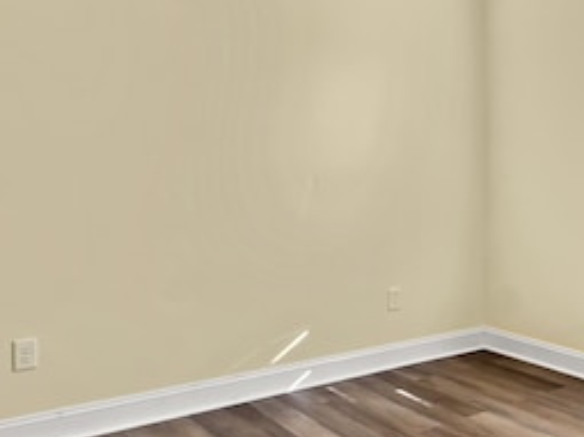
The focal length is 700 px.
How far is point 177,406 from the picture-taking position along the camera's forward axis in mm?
3631

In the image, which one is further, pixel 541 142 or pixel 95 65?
pixel 541 142

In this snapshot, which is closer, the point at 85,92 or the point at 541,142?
the point at 85,92

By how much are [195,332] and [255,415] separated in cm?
49

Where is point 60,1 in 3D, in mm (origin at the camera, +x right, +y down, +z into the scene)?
(-974, -957, 3234)

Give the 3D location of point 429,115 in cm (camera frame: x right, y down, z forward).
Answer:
(87, -65, 428)

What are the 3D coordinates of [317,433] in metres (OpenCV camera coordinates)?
(0.14, 0.96, 3.29)

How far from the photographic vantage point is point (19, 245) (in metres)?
3.27

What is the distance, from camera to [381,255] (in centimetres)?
418

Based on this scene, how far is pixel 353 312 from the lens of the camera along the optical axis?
4.10 m

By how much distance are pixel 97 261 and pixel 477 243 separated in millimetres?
2344

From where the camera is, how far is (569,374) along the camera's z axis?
389 centimetres

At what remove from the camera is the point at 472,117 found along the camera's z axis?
14.6ft

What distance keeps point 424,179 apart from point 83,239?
6.48 feet

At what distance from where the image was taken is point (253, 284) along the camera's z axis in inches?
149

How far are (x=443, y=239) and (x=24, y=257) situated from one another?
234 centimetres

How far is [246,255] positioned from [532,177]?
179 centimetres

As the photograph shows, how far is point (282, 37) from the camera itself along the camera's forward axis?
375 cm

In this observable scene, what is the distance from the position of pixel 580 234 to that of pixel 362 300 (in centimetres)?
132

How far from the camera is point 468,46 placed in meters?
4.39
